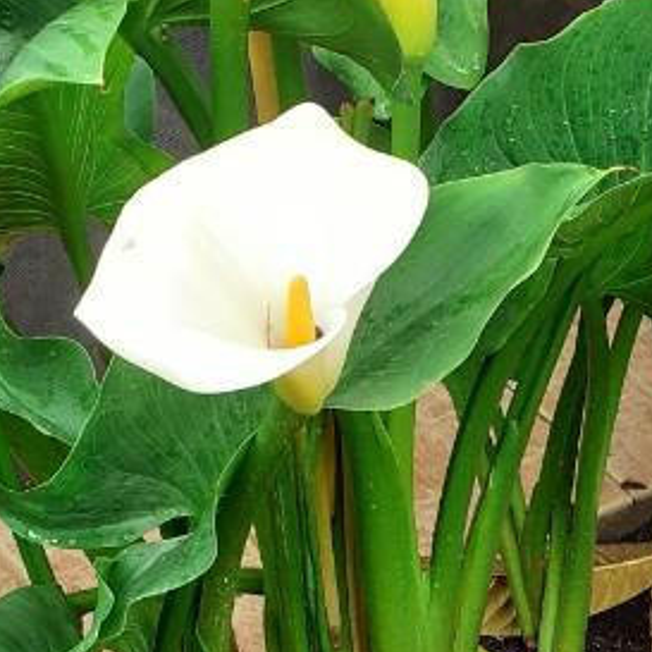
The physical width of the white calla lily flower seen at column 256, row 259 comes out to 0.14 m.
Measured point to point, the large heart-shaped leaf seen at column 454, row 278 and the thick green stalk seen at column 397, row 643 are 0.26 m apart.
